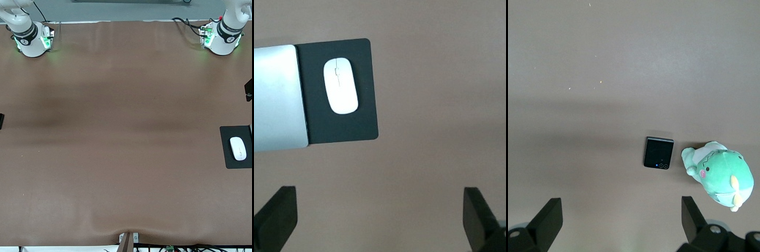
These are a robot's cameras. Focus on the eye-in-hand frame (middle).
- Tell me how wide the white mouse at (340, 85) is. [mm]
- 58 mm
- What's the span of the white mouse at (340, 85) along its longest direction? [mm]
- 112 mm
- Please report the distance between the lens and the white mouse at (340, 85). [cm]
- 56.9 cm
